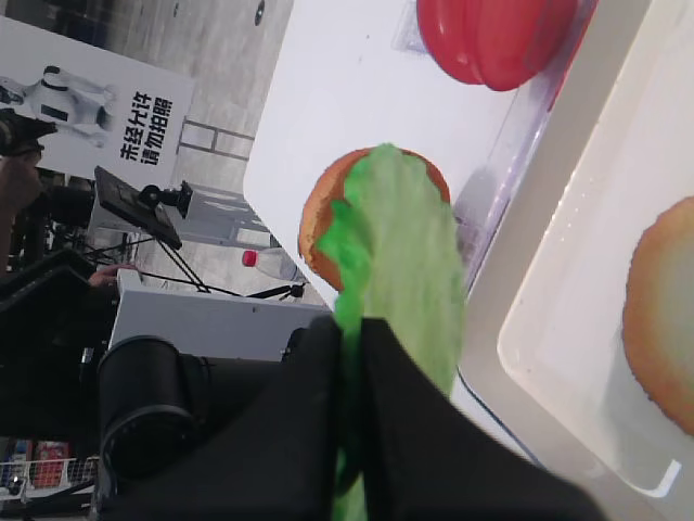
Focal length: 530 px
Operator: I'm trying to tell which is farther from the camera, the point at [12, 462] or the point at [437, 157].
Robot: The point at [12, 462]
Operator: Note to self: check how much farther the point at [120, 118] is from the camera than the point at [588, 394]. Round it.
Robot: Roughly 207 cm
Operator: distance camera the point at [579, 84]
Round it.
Robot: Roughly 26 cm
Operator: Say how far the point at [437, 157] is from the point at [120, 118]. Round it.
Robot: Roughly 228 cm
